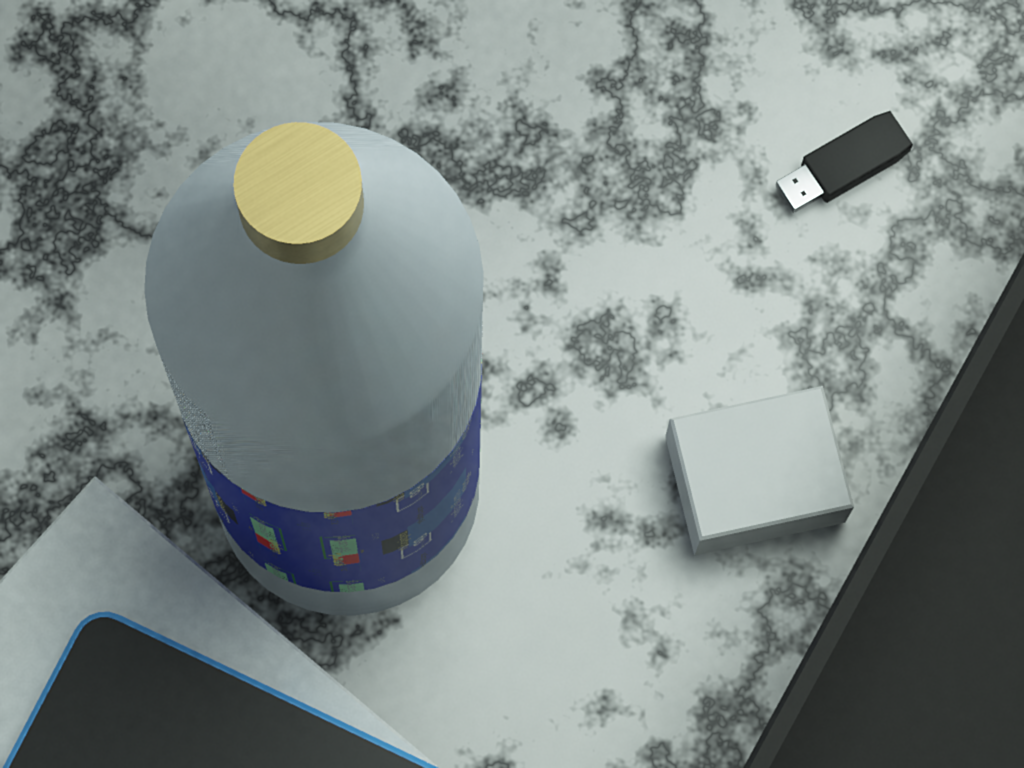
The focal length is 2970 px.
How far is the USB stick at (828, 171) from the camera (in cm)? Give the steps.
Real size ≈ 4.8 cm
Edges: (783, 197), (902, 129)
Size in pixels = sqrt((902 - 783)^2 + (197 - 129)^2) = 137 px
Depth = focal length * real size / size in pixels = 2970 * 4.8 / 137 = 104.1 cm
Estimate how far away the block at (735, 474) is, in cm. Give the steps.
Real size ≈ 5.4 cm
Edges: (678, 487), (839, 452)
Size in pixels = sqrt((839 - 678)^2 + (487 - 452)^2) = 165 px
Depth = focal length * real size / size in pixels = 2970 * 5.4 / 165 = 97.2 cm
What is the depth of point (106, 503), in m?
0.928
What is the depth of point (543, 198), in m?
1.024
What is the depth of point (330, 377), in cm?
74.2
